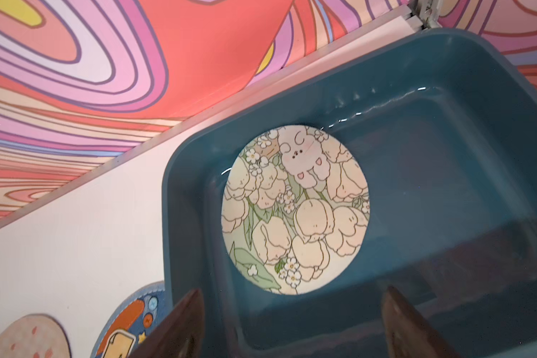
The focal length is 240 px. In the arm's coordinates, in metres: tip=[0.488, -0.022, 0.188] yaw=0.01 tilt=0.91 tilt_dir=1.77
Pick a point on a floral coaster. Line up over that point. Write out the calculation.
Floral coaster: at (295, 216)
Spot straight below the gripper: (335, 288)
Error right in the image: about -0.039 m
Error up in the image: about 0.067 m
Image right, in the arm's axes = (cos(yaw), sin(yaw)) = (cos(0.01), sin(0.01)) = (1.000, 0.010)
Image up, in the arm's axes = (-sin(yaw), cos(yaw)) = (-0.010, 1.000)
Move = error right * image right + error up * image up = -0.039 * (1.000, 0.010) + 0.067 * (-0.010, 1.000) = (-0.040, 0.067) m
New position = tip + move = (0.488, -0.022) + (-0.040, 0.067) = (0.448, 0.045) m
Distance to move = sqrt((-0.040)^2 + 0.067^2) = 0.078 m
Lined up already (within 0.02 m)? 0.078 >= 0.02, so no
